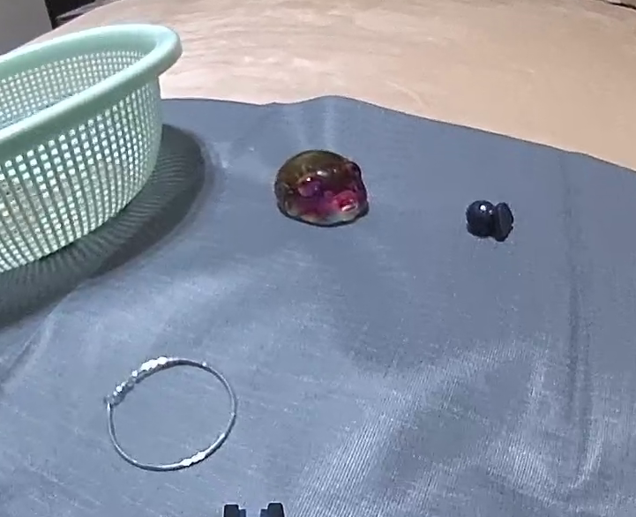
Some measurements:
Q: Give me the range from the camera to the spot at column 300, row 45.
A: Roughly 0.513 m from the viewpoint.
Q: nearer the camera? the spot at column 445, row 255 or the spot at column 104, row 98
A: the spot at column 104, row 98
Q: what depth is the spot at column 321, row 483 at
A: The camera is 0.146 m from the spot at column 321, row 483.
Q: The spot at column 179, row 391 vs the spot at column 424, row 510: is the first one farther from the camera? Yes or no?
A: Yes
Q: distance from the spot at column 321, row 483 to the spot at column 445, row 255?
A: Approximately 0.118 m.
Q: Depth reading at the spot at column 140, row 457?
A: I'd say 0.154 m.
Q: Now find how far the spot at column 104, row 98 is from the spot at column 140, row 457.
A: It's about 0.138 m.
